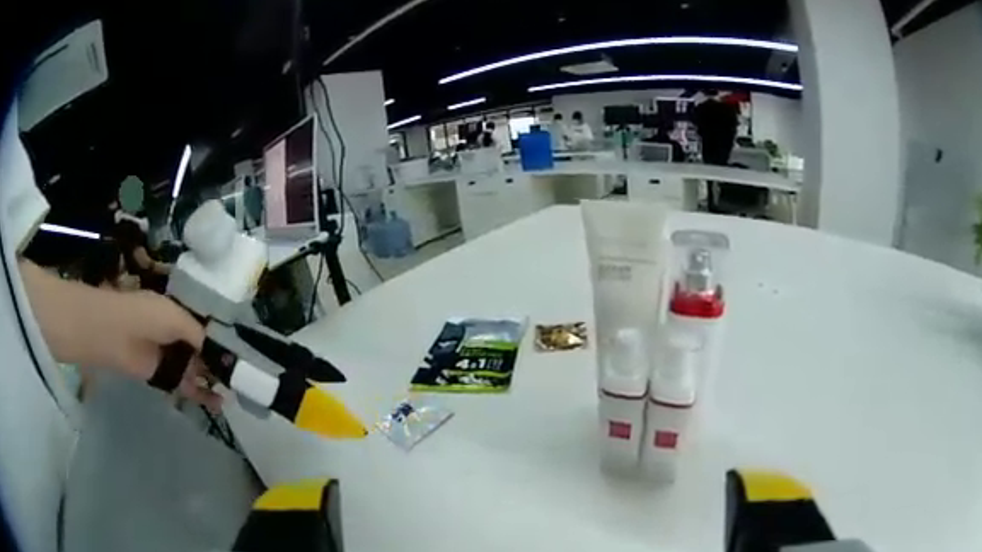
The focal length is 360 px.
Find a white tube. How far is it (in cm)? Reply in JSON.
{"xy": [624, 232], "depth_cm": 21.6}
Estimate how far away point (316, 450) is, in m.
0.285
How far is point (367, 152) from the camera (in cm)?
381.2
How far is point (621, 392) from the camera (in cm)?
20.7
